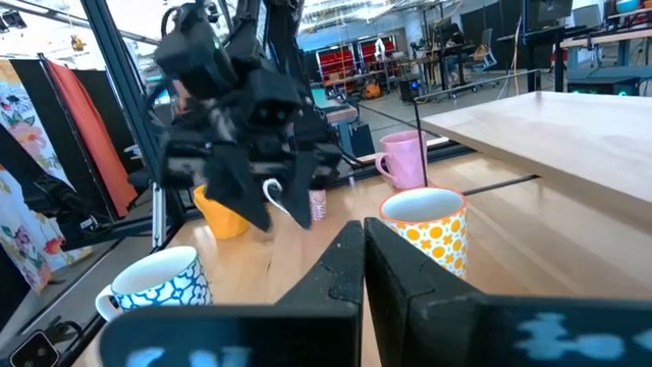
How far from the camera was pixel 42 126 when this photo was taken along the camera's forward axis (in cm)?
279.3

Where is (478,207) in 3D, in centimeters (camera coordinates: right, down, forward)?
(23.6, 3.8, 51.7)

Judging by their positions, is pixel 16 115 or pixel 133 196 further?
pixel 133 196

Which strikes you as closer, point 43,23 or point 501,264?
point 501,264

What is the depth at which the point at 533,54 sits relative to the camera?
3574mm

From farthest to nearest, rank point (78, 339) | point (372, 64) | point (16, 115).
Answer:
point (372, 64) → point (16, 115) → point (78, 339)

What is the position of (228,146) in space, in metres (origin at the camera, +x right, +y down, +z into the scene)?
(-0.086, -0.032, 0.291)

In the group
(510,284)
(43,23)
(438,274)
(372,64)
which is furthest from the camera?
(372,64)

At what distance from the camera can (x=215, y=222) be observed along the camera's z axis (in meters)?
0.61

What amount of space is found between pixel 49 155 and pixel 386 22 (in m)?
4.35

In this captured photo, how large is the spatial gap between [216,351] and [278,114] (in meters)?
0.30

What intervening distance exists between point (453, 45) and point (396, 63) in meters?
0.84

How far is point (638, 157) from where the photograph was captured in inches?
8.73

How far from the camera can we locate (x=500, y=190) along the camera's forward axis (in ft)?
1.82

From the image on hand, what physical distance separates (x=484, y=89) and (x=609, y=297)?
17.046 feet

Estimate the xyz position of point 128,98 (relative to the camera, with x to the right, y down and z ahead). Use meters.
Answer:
(-0.409, -0.175, 0.683)

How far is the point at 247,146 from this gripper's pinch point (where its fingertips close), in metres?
0.22

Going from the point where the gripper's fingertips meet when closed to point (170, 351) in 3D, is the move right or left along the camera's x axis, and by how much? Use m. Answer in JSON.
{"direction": "left", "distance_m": 0.027}

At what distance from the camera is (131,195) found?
12.548 ft

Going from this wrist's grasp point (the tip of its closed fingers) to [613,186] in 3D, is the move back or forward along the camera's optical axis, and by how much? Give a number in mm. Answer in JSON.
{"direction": "forward", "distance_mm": 88}

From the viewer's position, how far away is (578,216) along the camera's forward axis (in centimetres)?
43.2

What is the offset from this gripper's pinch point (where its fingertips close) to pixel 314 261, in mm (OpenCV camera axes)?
(-29, 93, 368)

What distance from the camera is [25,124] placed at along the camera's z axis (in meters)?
2.63

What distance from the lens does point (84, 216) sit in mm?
772

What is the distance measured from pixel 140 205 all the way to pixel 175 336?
437.6 cm

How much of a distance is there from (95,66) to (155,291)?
4691mm

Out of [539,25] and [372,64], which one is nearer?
[539,25]
